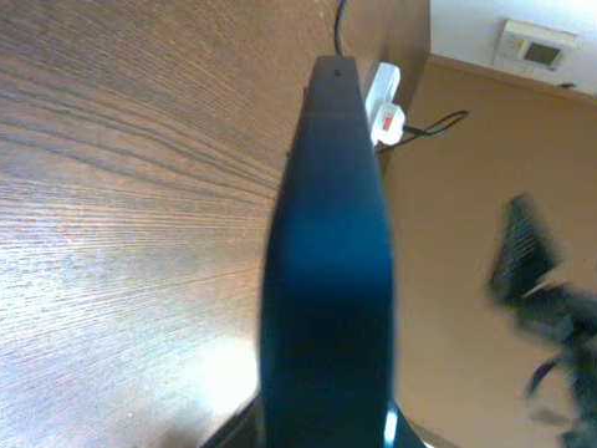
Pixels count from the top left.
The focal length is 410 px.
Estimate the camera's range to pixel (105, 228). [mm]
217 mm

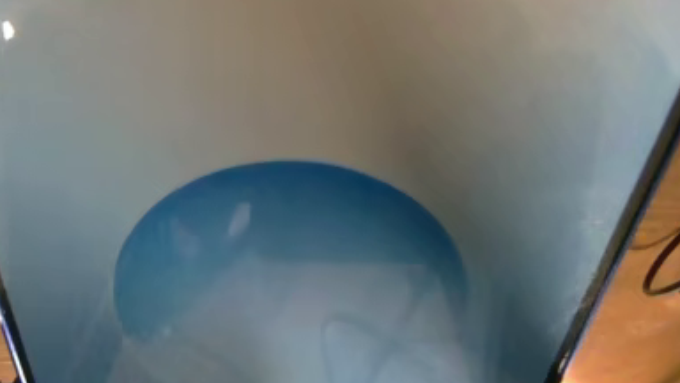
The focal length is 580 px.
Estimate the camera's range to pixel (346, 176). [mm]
62 mm

